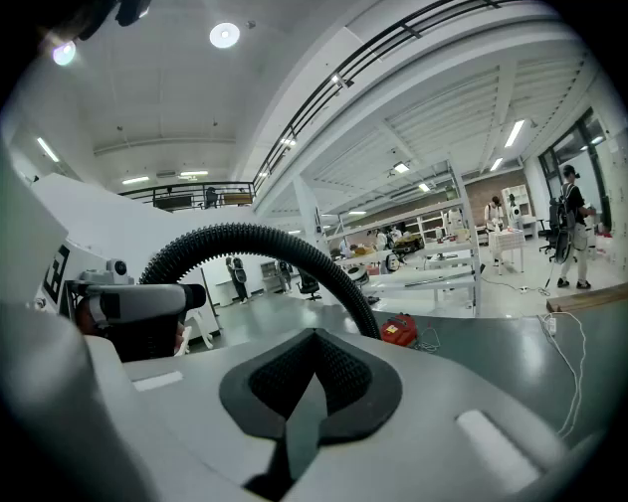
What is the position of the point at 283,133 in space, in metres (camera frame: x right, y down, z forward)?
(-0.678, -2.584, 2.808)

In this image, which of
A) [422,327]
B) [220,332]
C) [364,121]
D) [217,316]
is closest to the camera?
[422,327]

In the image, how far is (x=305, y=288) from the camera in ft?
11.710

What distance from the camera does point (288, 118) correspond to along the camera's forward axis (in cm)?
355.0

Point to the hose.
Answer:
(262, 238)

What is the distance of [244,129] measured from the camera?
3.983 m

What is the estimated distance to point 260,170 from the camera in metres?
4.030

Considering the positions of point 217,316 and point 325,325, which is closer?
point 325,325

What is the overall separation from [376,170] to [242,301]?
5.169 m

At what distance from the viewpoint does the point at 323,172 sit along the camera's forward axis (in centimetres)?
308.6

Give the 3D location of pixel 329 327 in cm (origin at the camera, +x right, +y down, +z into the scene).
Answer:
(20.3, 97.8, 179.3)

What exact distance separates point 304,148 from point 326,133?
19.45 inches

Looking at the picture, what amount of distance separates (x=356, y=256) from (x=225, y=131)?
19.241 ft

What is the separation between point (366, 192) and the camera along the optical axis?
1.738 m

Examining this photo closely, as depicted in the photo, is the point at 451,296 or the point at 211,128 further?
the point at 211,128

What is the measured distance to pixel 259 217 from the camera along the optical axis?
435.0cm

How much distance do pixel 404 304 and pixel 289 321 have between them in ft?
5.995

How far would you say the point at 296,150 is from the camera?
88.63 inches
